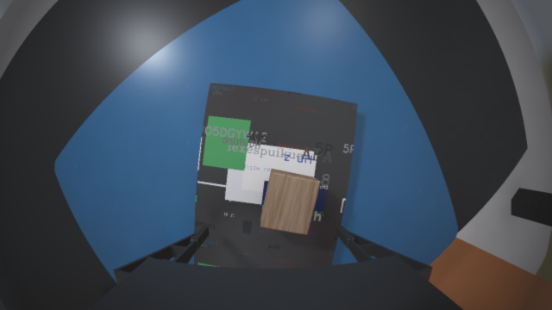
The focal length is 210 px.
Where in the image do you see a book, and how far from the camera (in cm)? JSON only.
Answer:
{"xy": [245, 164], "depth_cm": 16.8}

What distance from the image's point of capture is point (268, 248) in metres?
0.172

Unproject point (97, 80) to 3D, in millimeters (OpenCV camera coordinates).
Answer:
(-199, -83, 169)

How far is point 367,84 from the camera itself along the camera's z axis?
181mm

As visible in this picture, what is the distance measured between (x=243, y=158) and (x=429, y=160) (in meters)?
0.191

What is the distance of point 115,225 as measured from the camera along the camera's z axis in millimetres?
175

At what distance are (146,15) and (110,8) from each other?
7.2 centimetres

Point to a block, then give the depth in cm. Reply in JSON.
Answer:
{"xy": [289, 201], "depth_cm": 14.3}

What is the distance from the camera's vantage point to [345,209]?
184 millimetres

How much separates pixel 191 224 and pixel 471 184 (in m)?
0.333

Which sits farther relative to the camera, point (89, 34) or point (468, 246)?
point (468, 246)

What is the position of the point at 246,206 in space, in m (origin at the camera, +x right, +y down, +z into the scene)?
(-0.024, 0.042, 0.170)

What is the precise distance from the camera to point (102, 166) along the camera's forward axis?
172mm

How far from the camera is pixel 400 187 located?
0.186 meters

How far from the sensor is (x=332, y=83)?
7.08 inches

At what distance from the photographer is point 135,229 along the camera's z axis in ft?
0.577

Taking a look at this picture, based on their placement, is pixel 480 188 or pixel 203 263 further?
pixel 480 188

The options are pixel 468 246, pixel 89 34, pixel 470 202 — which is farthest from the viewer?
pixel 468 246

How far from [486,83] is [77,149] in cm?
55.0
